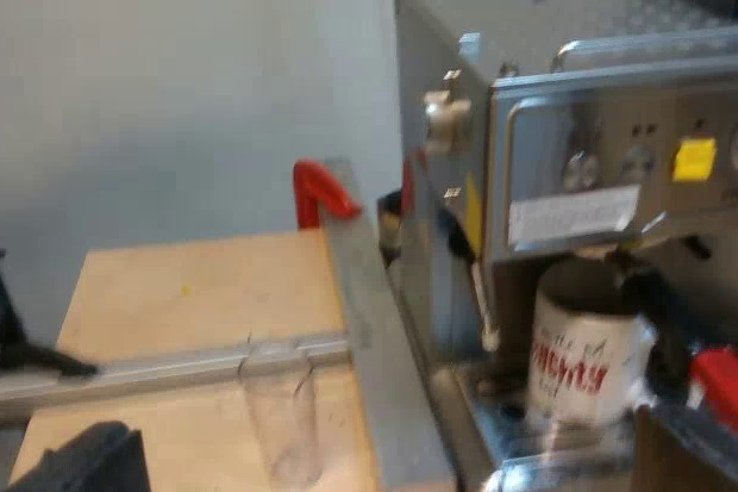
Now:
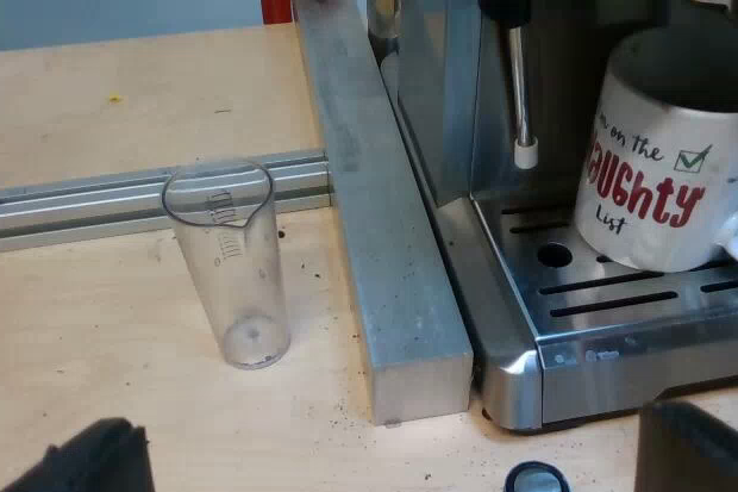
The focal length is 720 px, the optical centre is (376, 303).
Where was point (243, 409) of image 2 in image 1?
out of view
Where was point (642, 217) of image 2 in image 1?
[568, 387]
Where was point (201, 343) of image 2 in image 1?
[255, 475]
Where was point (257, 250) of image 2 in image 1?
[300, 406]
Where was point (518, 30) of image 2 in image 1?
[476, 264]
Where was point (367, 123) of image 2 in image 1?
[378, 312]
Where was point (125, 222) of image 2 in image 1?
[197, 383]
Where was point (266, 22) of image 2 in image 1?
[299, 227]
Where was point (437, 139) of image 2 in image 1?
[428, 328]
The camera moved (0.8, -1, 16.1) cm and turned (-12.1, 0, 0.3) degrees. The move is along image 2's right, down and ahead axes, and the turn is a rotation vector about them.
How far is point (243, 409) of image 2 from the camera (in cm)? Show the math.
Same point in image 1: out of view, so can't triangulate
Estimated depth ≈ 38.5 cm
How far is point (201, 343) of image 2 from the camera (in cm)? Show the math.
Same point in image 1: (255, 475)
Lens distortion: small
Corrected for the turn = (255, 475) rotated by (12.1, 0, -0.3) degrees = (259, 320)
Disparity in x = 259 - 201 = 58 px
Pixels from centre = 259 - 376 = -117 px
Depth = (focal length * move right - pixels from centre * move ahead) / disparity = (720 * 0.8 - (-117) * 16.1) / 58 = (576 - (-1883.7)) / 58 = 2459.7 / 58 = 42.4 cm
